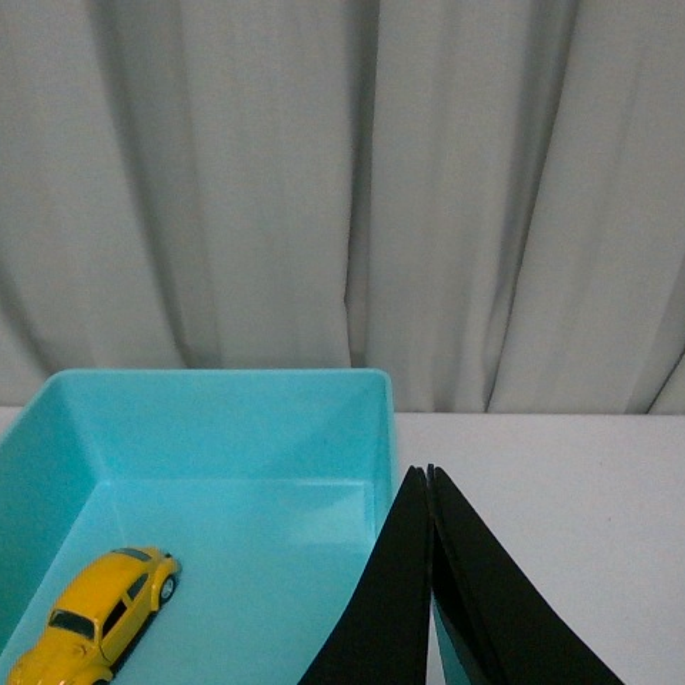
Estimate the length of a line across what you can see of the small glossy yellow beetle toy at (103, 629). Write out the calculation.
True size ~ 4.9 cm
Edges: (59, 598), (130, 649)
Apparent size = sqrt((130 - 59)**2 + (649 - 598)**2) = 87 px
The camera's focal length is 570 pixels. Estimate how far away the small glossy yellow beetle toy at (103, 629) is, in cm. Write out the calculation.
Distance = focal length * true size / apparent size = 570 * 4.9 / 87 = 32.1 cm
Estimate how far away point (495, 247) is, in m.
0.43
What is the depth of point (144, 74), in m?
0.38
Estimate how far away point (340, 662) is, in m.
0.06
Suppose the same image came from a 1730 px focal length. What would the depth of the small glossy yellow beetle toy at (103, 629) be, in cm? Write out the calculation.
Distance = focal length * true size / apparent size = 1730 * 4.9 / 87 = 97.4 cm
